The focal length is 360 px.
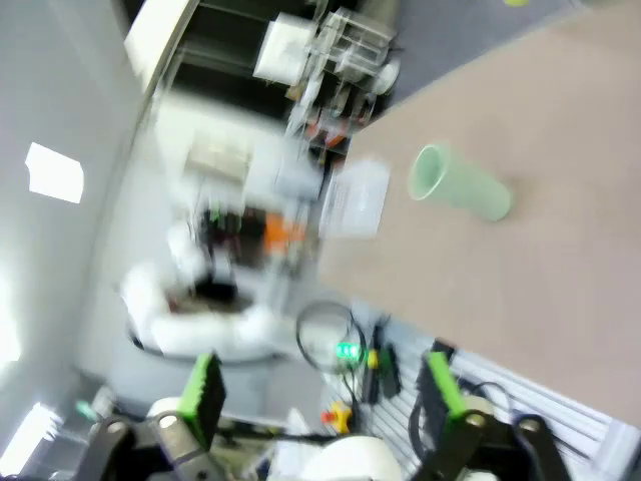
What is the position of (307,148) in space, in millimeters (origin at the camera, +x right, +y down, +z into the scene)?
(-167, -1258, 4312)

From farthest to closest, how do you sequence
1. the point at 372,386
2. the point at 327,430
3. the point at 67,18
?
the point at 67,18
the point at 327,430
the point at 372,386

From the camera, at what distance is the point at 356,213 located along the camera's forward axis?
1.098 m

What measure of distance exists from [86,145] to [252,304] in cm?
263.4

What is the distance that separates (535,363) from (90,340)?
4695 millimetres

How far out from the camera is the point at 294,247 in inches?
172.56

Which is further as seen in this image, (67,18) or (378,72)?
(378,72)

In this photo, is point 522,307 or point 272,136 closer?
point 522,307

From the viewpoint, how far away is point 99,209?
11.449 ft

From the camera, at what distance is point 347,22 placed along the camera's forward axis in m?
3.199

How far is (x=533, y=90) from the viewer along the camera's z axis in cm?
51.1

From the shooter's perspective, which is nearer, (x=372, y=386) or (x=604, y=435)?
(x=604, y=435)

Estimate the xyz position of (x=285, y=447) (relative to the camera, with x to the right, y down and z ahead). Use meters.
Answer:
(-0.146, 0.797, 1.342)

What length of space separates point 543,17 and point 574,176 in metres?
1.810

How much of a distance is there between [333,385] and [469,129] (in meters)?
0.902

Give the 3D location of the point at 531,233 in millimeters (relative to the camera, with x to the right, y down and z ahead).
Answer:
(312, -27, 482)

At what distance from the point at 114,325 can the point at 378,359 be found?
3967mm

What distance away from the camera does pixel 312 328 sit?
1121mm

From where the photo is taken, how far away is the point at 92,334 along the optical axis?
379.3cm

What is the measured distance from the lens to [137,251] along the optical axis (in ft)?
12.976

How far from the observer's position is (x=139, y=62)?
341.0 cm

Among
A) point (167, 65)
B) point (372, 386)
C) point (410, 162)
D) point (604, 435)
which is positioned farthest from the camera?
point (167, 65)

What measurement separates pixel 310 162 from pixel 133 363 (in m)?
3.301
